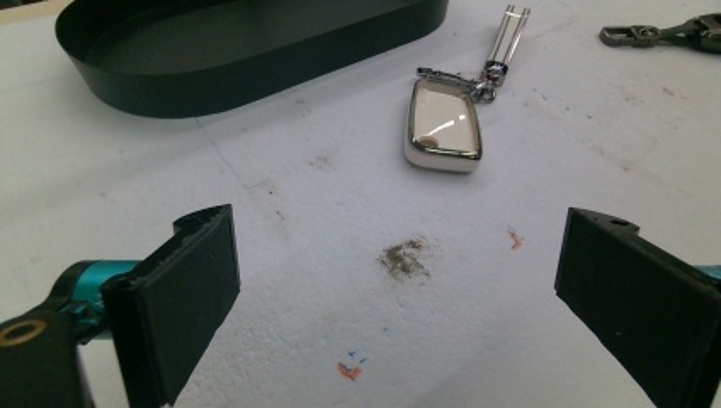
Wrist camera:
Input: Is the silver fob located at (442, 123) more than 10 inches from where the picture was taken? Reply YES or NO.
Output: NO
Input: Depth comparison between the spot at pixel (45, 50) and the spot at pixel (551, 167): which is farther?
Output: spot at pixel (45, 50)
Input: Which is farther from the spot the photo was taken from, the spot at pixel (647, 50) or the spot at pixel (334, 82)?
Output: spot at pixel (647, 50)
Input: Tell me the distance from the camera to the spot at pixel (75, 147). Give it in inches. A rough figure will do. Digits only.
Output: 8
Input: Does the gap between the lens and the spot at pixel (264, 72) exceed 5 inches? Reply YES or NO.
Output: YES
